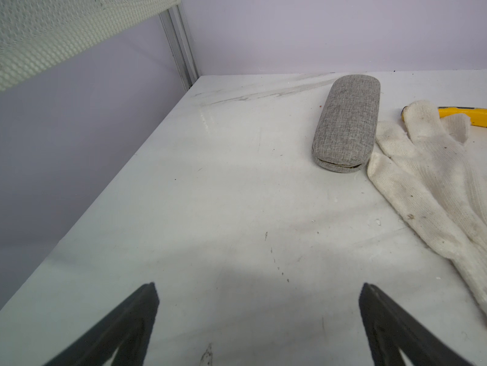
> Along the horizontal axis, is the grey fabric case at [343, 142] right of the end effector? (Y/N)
Y
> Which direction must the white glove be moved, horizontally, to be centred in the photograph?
left
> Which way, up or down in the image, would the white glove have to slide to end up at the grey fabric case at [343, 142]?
up
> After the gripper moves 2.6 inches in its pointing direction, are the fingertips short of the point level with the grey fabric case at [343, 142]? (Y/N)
Y
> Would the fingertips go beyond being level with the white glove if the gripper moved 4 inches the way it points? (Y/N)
Y
